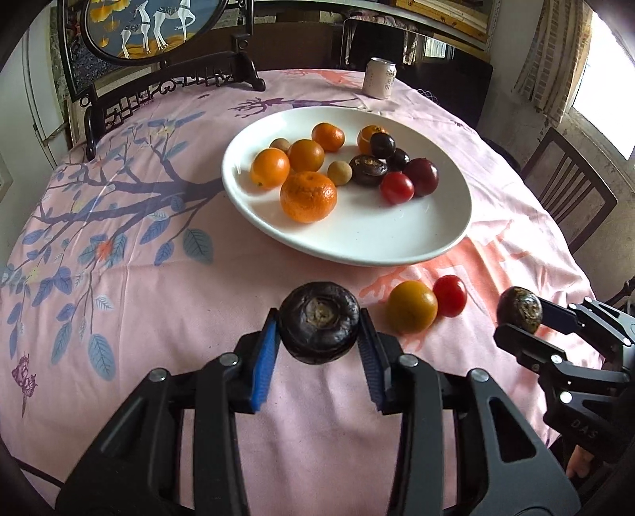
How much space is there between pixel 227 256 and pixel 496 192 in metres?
0.348

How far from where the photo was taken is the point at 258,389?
2.77 inches

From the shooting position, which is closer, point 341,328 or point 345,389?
point 341,328

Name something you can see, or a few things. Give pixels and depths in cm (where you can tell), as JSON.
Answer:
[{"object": "yellow-orange fruit", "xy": [412, 307], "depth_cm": 14.6}, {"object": "white plate", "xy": [397, 246], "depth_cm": 19.6}, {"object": "dark brown water chestnut", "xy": [317, 326]}, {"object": "red tomato", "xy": [449, 296], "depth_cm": 15.8}]

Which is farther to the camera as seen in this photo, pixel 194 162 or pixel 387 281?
pixel 194 162

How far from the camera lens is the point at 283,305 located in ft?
0.367

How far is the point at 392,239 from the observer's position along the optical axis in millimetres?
202

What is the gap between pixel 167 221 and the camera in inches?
7.81

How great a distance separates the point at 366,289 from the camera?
0.588 feet

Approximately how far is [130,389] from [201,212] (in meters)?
0.166

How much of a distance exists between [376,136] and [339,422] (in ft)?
0.820

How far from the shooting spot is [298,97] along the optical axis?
0.392 metres

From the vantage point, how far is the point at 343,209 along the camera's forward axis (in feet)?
0.710

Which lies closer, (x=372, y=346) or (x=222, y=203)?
(x=372, y=346)

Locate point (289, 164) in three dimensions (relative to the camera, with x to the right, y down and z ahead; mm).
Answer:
(-26, -80, 214)

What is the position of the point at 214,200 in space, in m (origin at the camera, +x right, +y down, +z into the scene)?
(-0.099, -0.049, 0.217)

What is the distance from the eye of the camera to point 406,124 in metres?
0.356

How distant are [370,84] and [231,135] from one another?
12.97 inches
